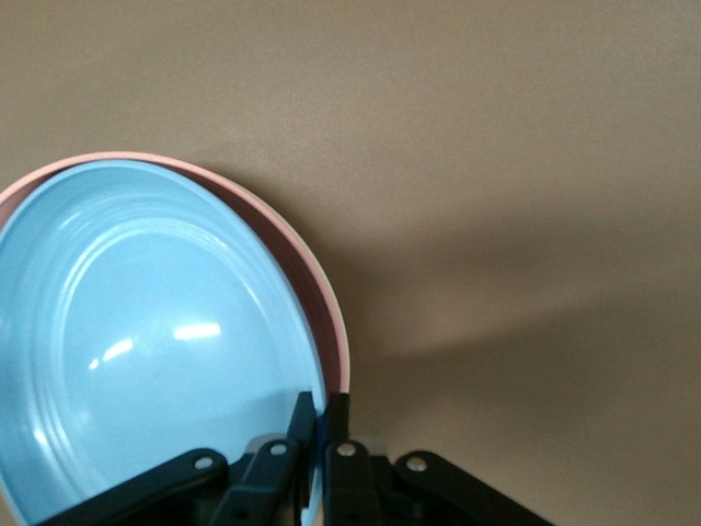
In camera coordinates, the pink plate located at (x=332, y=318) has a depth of 19.1 cm.
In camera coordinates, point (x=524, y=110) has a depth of 20.1 cm.
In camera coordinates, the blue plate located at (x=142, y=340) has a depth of 18.3 cm.
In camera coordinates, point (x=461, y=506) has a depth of 9.4 cm.
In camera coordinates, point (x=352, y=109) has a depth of 20.9 cm.
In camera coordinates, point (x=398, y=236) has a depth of 21.6 cm.
